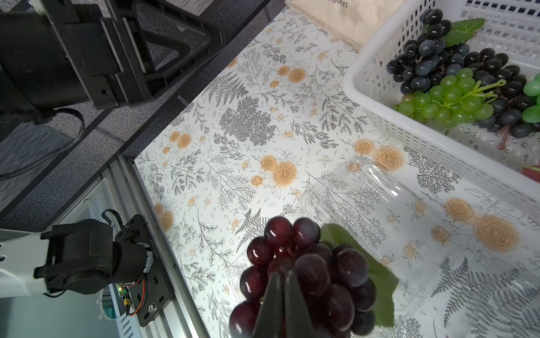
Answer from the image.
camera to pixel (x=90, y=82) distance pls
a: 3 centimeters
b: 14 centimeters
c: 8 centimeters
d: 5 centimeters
b
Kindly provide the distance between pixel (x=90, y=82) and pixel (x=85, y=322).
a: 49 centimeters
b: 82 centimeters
a
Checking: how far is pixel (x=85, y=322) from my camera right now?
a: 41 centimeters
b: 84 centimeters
a
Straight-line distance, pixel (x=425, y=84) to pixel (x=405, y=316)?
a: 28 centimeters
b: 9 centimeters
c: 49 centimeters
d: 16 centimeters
a
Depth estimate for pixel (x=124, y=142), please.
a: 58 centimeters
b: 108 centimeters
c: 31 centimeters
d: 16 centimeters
a
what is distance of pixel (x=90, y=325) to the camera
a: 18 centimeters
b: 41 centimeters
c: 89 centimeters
b
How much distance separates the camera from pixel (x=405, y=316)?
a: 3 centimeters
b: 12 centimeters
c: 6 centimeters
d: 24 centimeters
d
